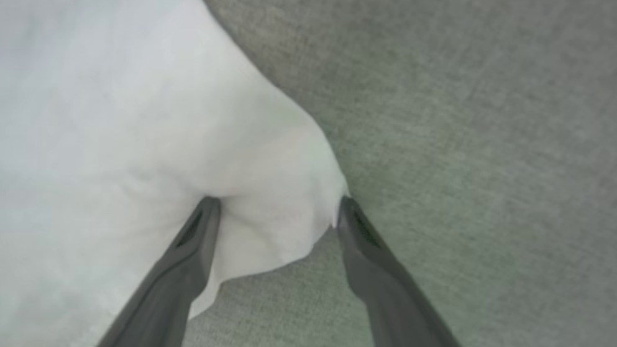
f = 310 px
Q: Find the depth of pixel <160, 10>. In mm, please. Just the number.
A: 86
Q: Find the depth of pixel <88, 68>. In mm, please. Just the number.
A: 87
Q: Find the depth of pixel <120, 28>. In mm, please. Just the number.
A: 86
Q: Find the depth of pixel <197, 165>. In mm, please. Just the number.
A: 94
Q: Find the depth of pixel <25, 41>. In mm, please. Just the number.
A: 84
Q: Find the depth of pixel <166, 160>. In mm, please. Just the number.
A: 94
